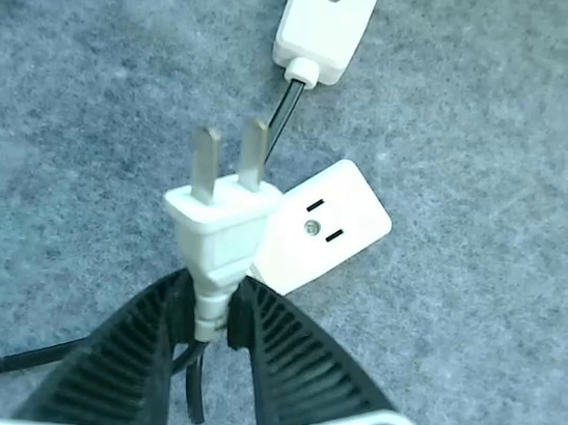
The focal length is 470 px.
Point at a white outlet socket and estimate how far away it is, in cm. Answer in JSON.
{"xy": [331, 216], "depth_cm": 15.4}
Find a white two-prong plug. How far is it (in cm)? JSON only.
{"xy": [220, 215], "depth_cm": 9.9}
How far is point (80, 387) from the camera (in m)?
0.085
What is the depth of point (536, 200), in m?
0.179
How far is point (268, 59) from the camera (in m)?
0.179
